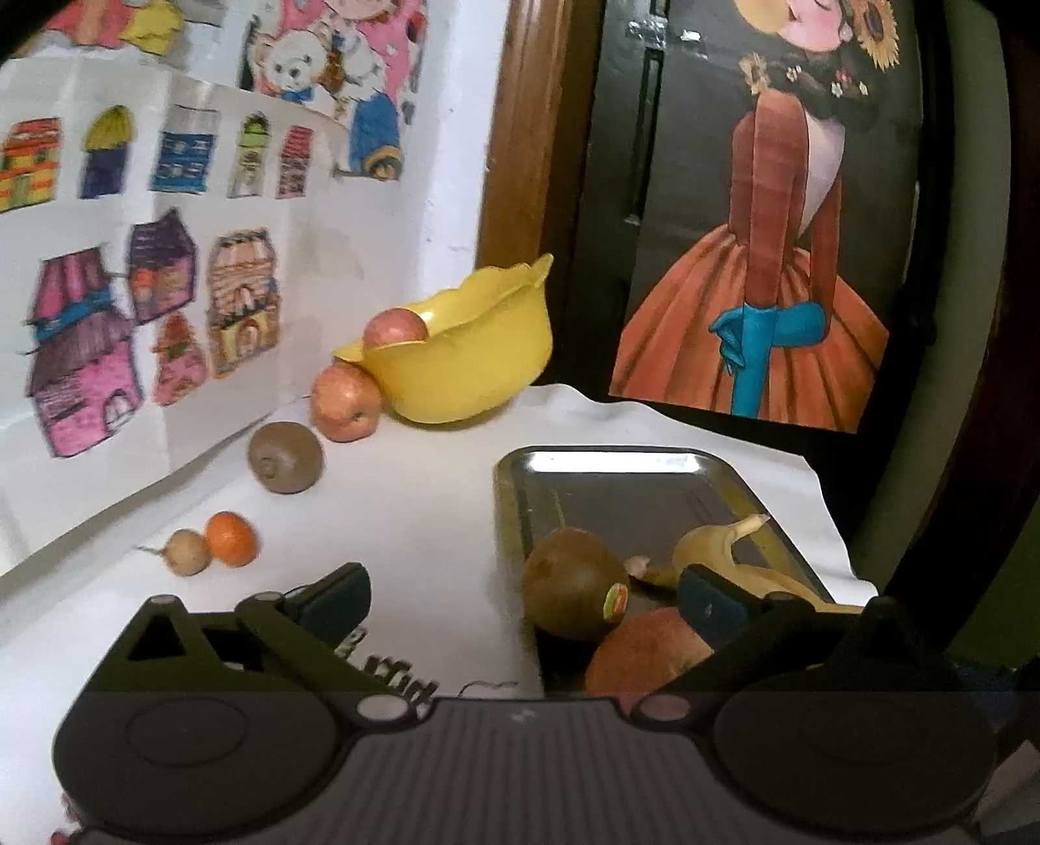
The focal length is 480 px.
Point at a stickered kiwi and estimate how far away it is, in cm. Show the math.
Pixel: (572, 582)
Opposite edges: (565, 639), (585, 531)
Apparent size = √((585 − 565)² + (639 − 531)²) = 110 px
Physical size ≈ 5.4 cm
Distance from the camera = focal length × physical size ÷ apparent size = 480 × 5.4 ÷ 110 = 23.6 cm
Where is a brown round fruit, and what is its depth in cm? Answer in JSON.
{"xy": [189, 553], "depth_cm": 22.1}
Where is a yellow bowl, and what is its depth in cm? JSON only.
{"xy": [468, 358], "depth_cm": 37.6}
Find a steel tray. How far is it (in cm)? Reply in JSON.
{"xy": [618, 465], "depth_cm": 41.1}
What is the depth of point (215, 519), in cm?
23.9
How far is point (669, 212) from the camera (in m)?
0.70
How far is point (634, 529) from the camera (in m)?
0.34
